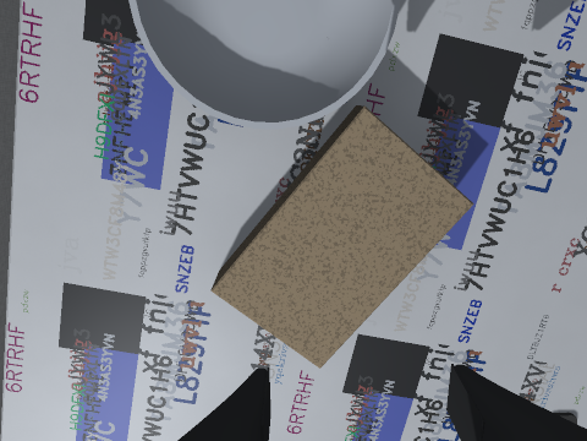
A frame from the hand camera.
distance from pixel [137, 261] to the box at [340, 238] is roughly 12 centimetres
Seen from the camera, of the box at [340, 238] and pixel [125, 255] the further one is pixel [125, 255].
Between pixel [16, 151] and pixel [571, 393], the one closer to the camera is pixel [16, 151].
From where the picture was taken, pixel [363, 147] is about 20 centimetres away.
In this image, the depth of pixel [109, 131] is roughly 23 centimetres.
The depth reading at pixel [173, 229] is 24 centimetres.
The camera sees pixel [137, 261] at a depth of 24 centimetres.
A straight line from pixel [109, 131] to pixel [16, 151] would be 5 centimetres long.
